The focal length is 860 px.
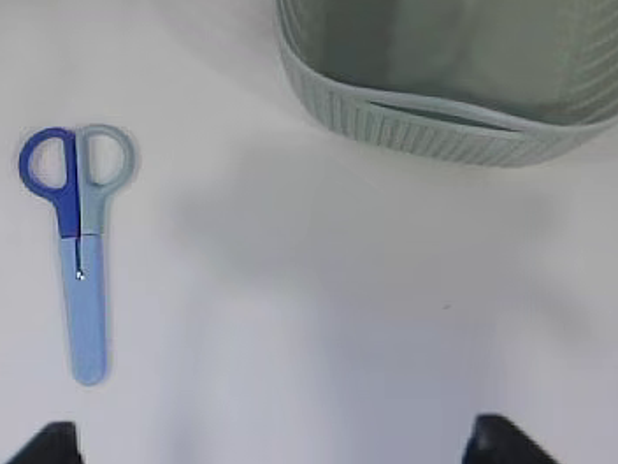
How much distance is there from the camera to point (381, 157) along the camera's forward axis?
16.24 inches

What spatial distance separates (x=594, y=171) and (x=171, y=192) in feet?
0.65

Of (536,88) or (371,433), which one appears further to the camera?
(536,88)

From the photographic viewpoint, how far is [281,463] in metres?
0.38

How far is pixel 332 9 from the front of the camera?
1.409ft

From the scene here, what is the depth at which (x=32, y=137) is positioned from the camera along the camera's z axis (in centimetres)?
41.0

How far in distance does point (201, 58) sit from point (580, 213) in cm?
19.5

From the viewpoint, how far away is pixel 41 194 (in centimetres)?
40.4

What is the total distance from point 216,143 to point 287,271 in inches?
2.81

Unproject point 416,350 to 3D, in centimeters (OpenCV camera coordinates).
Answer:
(4.9, 5.4, 39.1)

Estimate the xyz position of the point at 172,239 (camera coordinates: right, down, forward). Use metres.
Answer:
(-0.064, 0.004, 0.403)

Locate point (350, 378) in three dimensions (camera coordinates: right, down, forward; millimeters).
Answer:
(19, 66, 388)

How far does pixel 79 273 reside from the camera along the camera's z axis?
39.4 cm

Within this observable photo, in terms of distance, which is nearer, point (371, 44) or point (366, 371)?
point (366, 371)

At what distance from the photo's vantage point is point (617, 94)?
35.3 cm

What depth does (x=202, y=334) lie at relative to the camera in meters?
0.39

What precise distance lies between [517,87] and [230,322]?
177 mm

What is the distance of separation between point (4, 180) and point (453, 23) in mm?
230

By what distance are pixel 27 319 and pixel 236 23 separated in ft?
0.57

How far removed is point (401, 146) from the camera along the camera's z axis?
398 mm
